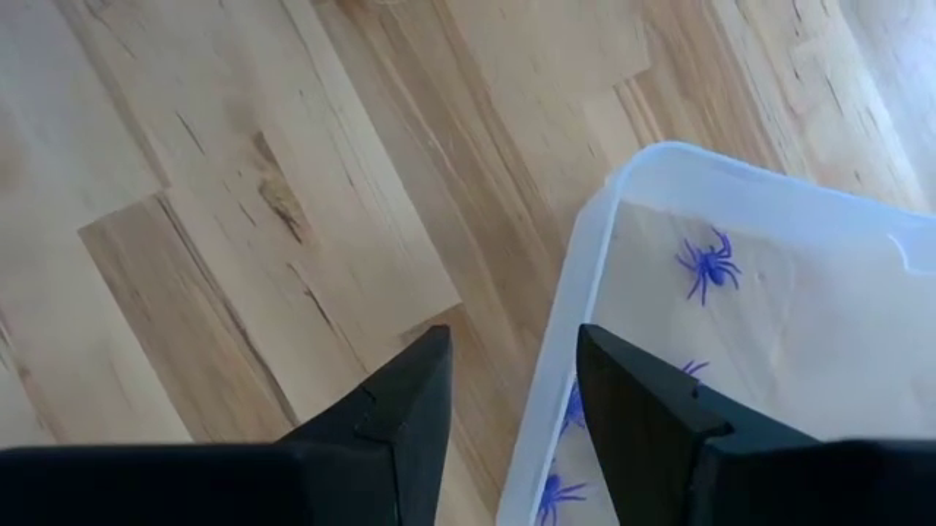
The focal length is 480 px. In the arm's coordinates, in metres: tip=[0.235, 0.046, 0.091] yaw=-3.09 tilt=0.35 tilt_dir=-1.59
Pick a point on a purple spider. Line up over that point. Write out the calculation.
Purple spider: pixel (710, 265)
Where the gripper would land: (495, 301)
Gap right in the image ≈ 0.100 m
Gap up in the image ≈ 0.017 m
Image right, in the arm's axes = (cos(yaw), sin(yaw)) = (cos(-3.09), sin(-3.09)) = (-0.999, -0.052)
Image up, in the arm's axes = (-sin(yaw), cos(yaw)) = (0.052, -0.999)
Move = gap right · image right + gap up · image up = 0.100 · (-0.999, -0.052) + 0.017 · (0.052, -0.999) = (-0.099, -0.022) m
New position = tip + move = (0.235, 0.046) + (-0.099, -0.022) = (0.136, 0.024) m
Length of the move = √((-0.099)² + (-0.022)²) = 0.101 m
Lined up to begin with (within 0.02 m)? 0.101 ≥ 0.02, so no
